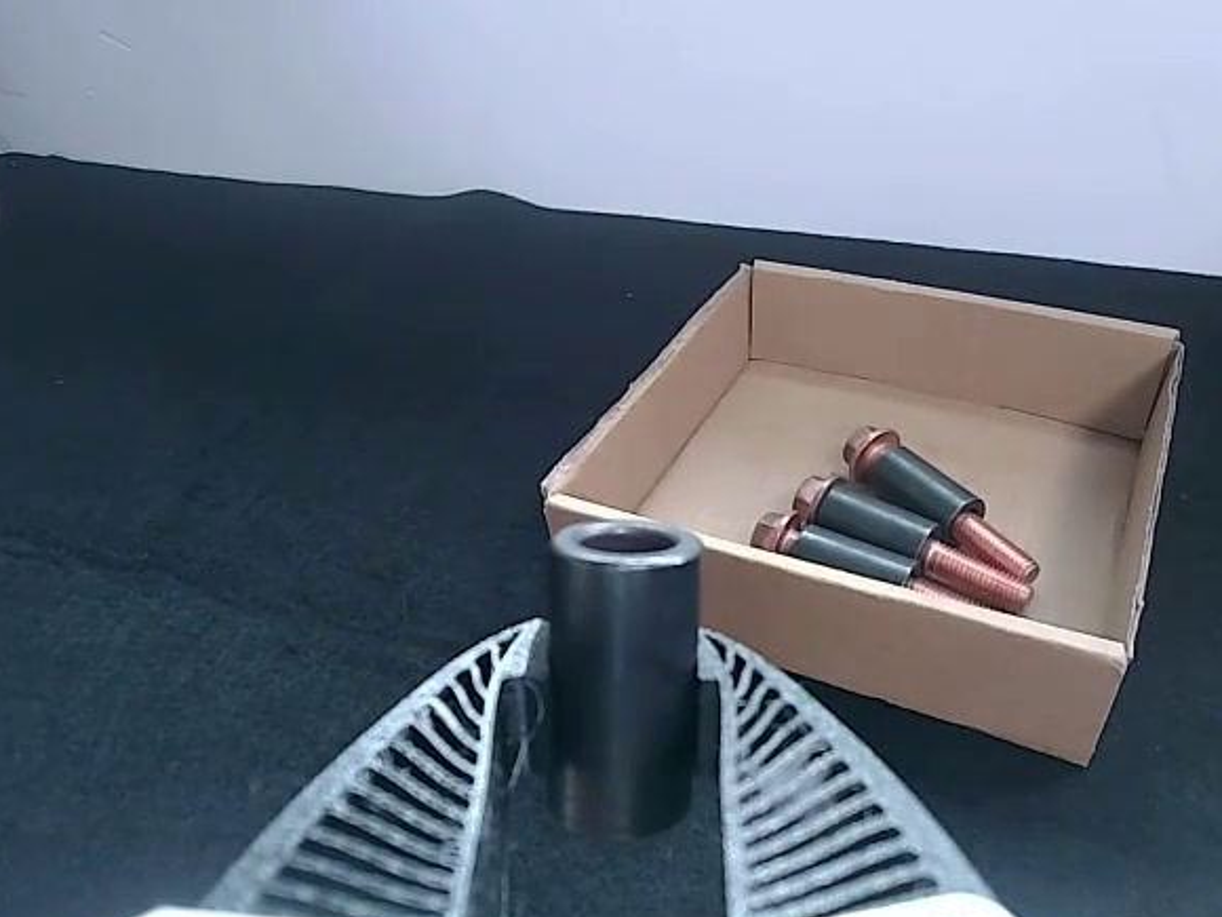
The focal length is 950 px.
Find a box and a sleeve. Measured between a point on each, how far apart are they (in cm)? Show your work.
Box: pixel (907, 635), depth ≈ 24.9 cm
Sleeve: pixel (626, 673), depth ≈ 11.4 cm
Offset across the image ≈ 7.2 cm
Depth offset = 24.9 - 11.4 = 13.5 cm
Total distance = √(offset across the image² + depth offset²) = √(7.2² + 13.5²) = 15.3 cm
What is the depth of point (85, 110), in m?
0.647
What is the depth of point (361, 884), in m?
0.086
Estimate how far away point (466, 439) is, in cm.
39.4
